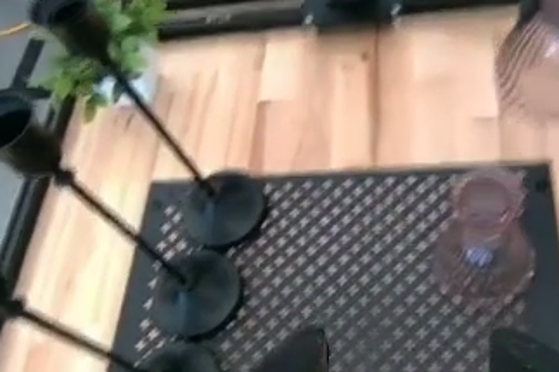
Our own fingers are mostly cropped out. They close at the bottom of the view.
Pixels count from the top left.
Q: Approach-axis distance from fingertips to the black candle stick holder at (224,208), please.
a. 6.9 inches b. 12.3 inches
A: b. 12.3 inches
Q: teleop check: sideways distance from claw to the black candle stick holder at (224,208)?
a. left by 4.5 inches b. right by 4.5 inches
A: a. left by 4.5 inches
